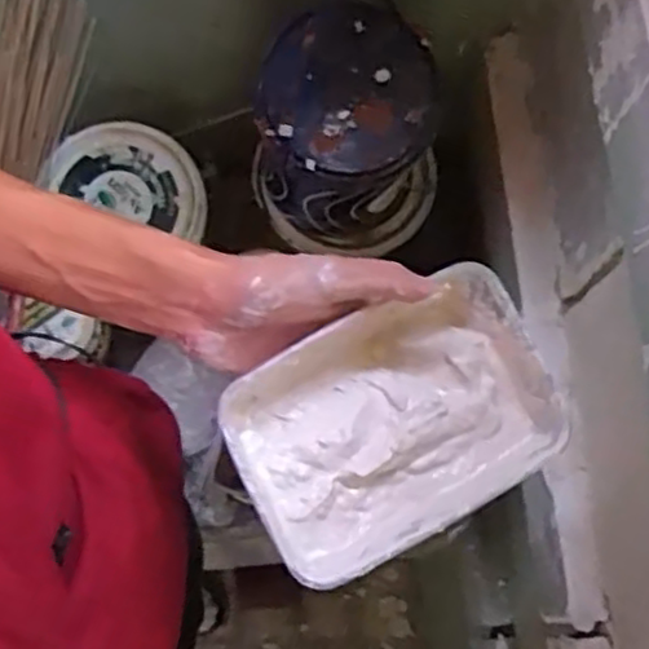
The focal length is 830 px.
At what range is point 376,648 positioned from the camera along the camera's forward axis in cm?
141.9

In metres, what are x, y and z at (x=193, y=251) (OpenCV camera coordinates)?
(-0.066, -0.036, 0.414)

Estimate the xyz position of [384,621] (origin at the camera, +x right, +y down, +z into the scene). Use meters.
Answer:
(0.107, 0.527, 1.436)

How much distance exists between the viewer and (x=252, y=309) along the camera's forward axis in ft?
1.343

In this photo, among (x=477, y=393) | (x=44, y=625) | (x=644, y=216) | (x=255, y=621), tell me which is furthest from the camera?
(x=255, y=621)

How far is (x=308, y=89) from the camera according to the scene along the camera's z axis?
28.20 inches

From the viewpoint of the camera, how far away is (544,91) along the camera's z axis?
881 millimetres

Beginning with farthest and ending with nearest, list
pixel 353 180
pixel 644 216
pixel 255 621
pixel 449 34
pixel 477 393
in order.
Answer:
pixel 255 621, pixel 449 34, pixel 353 180, pixel 644 216, pixel 477 393

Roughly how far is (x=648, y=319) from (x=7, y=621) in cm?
42.6

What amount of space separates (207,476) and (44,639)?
512mm

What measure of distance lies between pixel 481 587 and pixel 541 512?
0.844 ft

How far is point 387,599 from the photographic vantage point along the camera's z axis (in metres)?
1.450

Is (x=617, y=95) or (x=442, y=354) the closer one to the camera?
(x=442, y=354)

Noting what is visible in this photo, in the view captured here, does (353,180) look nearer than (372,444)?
No

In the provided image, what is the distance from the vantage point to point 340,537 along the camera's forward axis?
17.05 inches

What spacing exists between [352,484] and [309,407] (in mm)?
48

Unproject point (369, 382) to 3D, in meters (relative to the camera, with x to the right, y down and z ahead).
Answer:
(0.024, 0.032, 0.461)

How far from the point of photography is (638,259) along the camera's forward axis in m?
0.563

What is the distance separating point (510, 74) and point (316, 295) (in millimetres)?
566

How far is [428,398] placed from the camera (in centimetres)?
45.3

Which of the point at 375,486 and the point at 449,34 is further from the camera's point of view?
the point at 449,34

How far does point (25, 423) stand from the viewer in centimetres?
39.0

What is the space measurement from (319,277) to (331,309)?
0.91 inches
